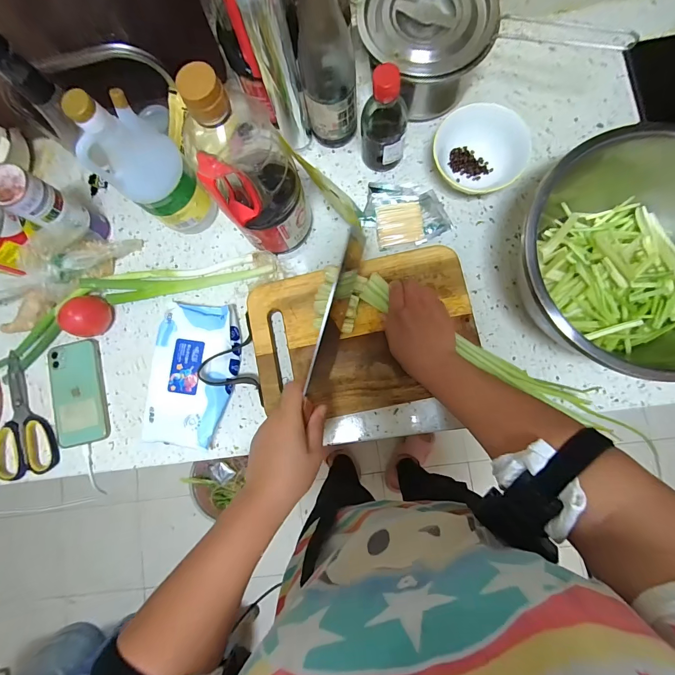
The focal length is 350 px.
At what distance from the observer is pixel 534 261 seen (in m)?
0.37

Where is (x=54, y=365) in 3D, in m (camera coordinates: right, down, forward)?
(-0.423, 0.041, 0.517)

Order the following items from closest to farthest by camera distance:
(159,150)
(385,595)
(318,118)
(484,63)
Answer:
(385,595) < (159,150) < (318,118) < (484,63)

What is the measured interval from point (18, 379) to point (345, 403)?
50.1cm

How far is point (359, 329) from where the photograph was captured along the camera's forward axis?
0.47m

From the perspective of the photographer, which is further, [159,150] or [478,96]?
[478,96]

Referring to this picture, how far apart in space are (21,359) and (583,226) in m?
0.85

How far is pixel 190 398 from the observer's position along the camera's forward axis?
1.557 feet

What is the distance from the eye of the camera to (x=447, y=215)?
504mm

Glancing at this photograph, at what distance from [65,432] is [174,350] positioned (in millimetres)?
210

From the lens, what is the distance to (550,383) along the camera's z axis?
46.7 centimetres

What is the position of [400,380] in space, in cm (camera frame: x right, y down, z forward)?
(8.3, 5.7, 45.8)

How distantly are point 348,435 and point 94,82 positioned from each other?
0.57m

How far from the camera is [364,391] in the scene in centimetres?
46.0

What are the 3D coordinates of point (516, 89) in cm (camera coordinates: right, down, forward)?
(26.8, -37.3, 51.9)

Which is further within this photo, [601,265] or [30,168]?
[30,168]

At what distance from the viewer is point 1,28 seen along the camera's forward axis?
1.294 feet

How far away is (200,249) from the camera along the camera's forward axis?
20.75 inches

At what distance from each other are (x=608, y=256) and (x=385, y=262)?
0.28 meters

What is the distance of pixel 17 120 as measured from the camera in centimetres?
49.4

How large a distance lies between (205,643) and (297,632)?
0.12 meters

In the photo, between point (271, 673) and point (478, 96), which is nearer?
point (271, 673)

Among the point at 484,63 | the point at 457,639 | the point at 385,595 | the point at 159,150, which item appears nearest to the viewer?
the point at 457,639
